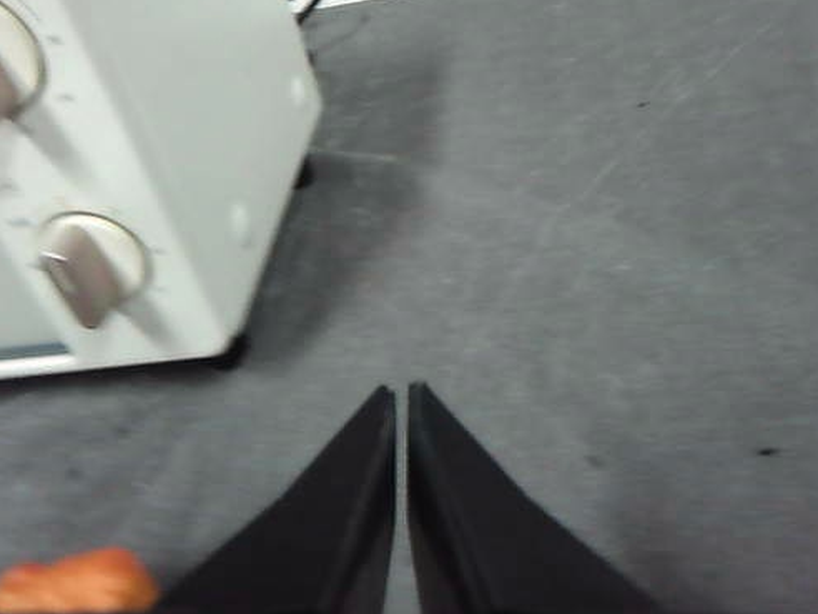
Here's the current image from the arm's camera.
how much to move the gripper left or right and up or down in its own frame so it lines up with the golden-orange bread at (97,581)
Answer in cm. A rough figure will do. 8cm left, 9cm down
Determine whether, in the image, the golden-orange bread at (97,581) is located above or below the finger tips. below
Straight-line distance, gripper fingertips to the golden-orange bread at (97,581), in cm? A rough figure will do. 14cm
